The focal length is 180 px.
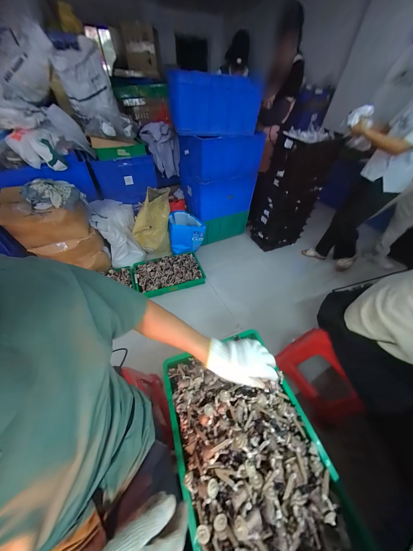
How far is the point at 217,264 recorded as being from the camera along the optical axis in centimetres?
180.7

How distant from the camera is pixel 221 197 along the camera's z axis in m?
1.55

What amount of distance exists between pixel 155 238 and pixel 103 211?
41.7 centimetres

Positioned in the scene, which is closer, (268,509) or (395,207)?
(268,509)

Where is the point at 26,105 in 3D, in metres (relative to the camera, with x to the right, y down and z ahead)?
(-1.111, -1.050, 1.093)

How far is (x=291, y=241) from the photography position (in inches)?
72.16

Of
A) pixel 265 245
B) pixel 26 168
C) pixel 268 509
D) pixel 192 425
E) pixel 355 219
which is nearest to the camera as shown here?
pixel 268 509

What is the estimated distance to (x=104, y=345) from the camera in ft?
0.89

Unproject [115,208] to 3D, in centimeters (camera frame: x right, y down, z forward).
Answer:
(-71.7, -53.5, 140.7)

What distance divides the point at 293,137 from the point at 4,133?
1774mm

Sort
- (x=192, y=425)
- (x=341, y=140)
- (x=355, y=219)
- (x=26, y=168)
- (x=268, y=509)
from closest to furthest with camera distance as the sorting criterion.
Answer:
1. (x=268, y=509)
2. (x=192, y=425)
3. (x=26, y=168)
4. (x=341, y=140)
5. (x=355, y=219)

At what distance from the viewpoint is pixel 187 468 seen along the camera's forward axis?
43.9 centimetres

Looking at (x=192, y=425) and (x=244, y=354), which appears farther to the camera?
(x=192, y=425)

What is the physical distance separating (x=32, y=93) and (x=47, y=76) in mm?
174

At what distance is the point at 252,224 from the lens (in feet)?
6.10

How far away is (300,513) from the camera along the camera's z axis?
0.36 metres

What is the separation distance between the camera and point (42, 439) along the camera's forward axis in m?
0.19

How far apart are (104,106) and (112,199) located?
0.58 m

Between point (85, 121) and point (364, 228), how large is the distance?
2516 millimetres

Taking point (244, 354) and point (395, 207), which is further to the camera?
point (395, 207)

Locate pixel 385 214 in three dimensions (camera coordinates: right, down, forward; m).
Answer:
(1.598, -0.547, 1.588)

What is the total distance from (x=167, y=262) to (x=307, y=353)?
1107mm

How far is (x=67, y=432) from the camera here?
0.739 feet
